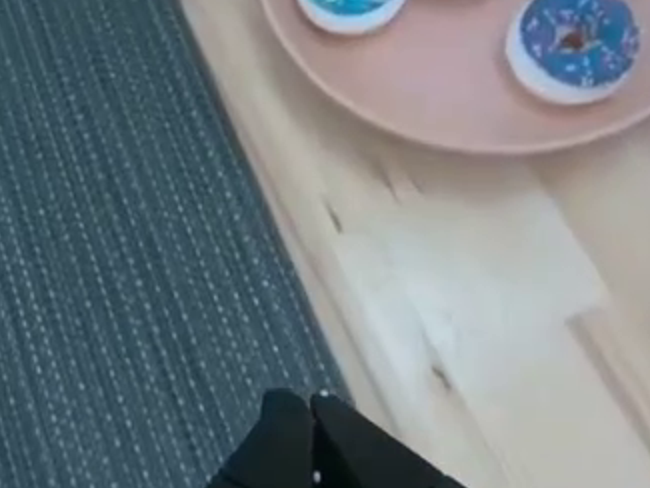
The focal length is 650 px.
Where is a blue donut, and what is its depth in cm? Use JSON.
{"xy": [579, 31], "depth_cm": 25.2}
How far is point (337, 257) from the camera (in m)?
0.26
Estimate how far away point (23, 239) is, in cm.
28.1
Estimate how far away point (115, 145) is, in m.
0.29
